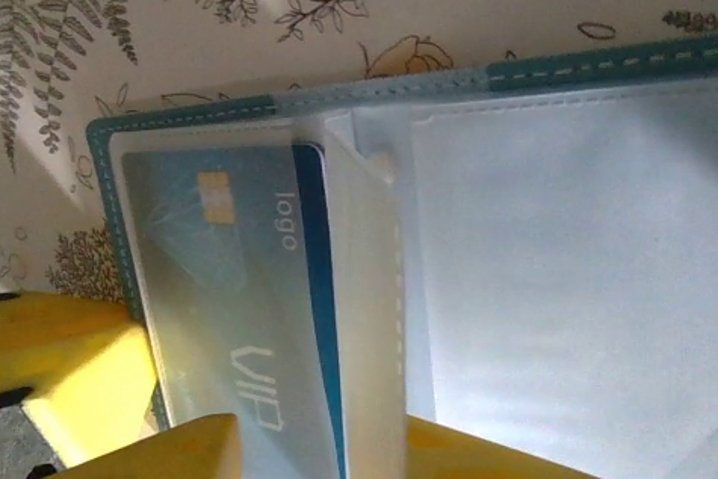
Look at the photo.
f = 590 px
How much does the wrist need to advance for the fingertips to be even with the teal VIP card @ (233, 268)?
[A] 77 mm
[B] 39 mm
B
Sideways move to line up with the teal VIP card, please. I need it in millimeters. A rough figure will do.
left 14 mm
